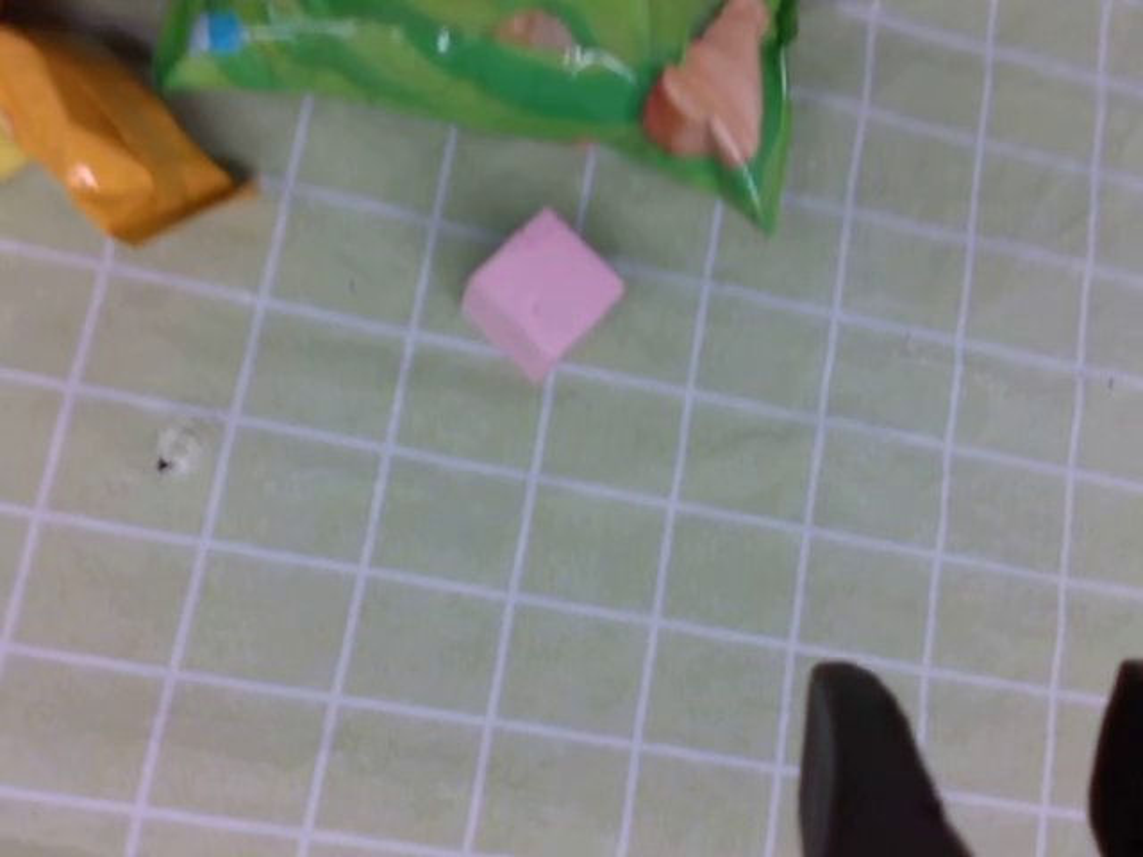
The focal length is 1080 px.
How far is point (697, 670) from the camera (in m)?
0.353
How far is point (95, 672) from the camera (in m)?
0.317
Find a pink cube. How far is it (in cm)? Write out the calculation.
Location: (545, 290)
Opposite edges: (492, 341), (586, 247)
Size in pixels = sqrt((586 - 492)^2 + (341 - 247)^2) = 133 px
Physical size: about 4.4 cm
Depth = focal length * physical size / size in pixels = 1080 * 4.4 / 133 = 35.7 cm
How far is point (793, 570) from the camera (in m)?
0.365
